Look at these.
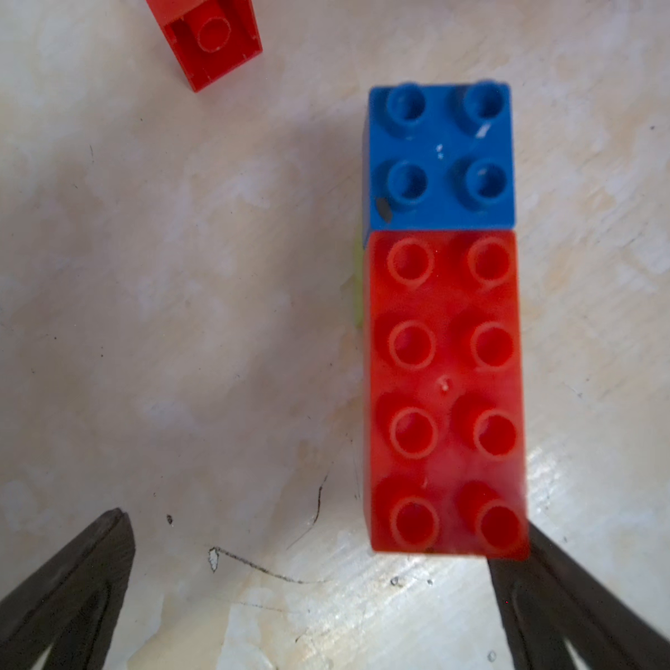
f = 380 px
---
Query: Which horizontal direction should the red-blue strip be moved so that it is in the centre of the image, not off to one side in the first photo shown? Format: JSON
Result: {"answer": "left"}
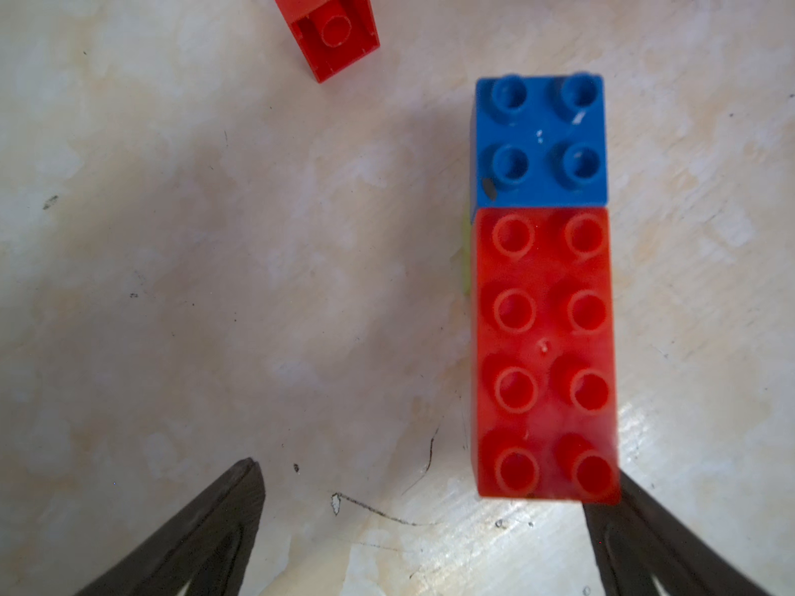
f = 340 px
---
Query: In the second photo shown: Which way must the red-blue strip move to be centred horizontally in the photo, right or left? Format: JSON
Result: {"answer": "left"}
